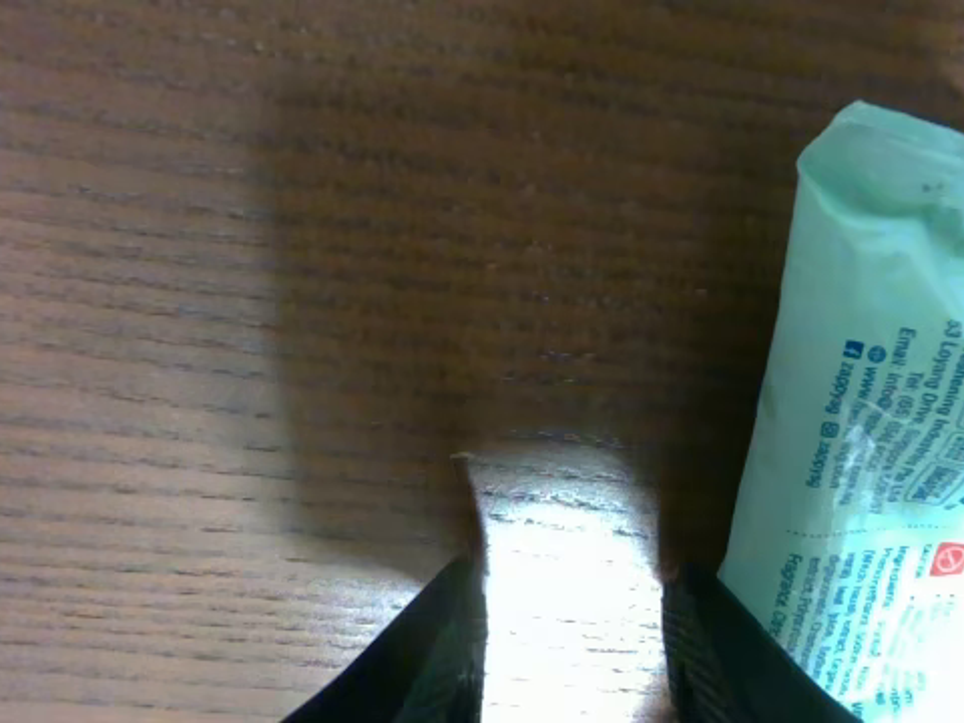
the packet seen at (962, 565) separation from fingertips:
6 cm.
